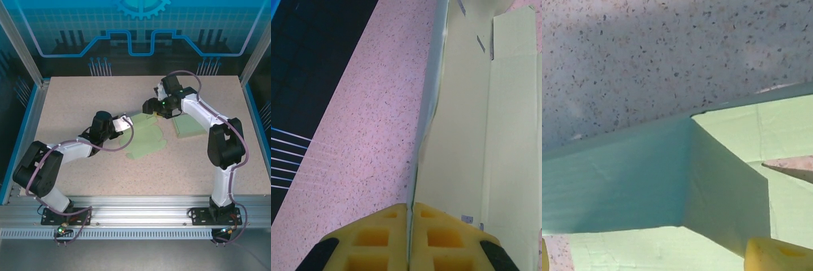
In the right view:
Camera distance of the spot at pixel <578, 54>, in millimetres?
258 millimetres
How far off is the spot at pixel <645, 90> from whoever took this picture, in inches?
9 inches
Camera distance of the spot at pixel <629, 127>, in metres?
0.24 metres
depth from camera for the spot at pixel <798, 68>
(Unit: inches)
7 inches
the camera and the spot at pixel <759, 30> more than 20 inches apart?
no
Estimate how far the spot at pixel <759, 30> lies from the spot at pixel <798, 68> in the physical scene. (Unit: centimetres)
3 centimetres
